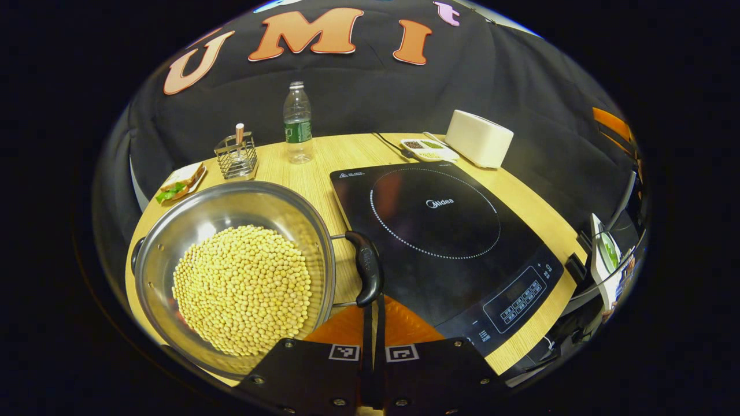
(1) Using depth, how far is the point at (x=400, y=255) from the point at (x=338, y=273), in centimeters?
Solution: approx 8.0 cm
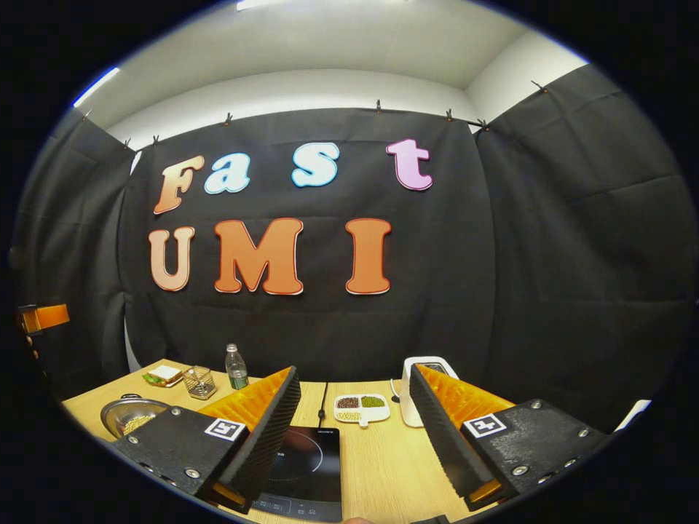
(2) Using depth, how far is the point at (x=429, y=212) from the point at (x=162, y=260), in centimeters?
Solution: approx 111.2 cm
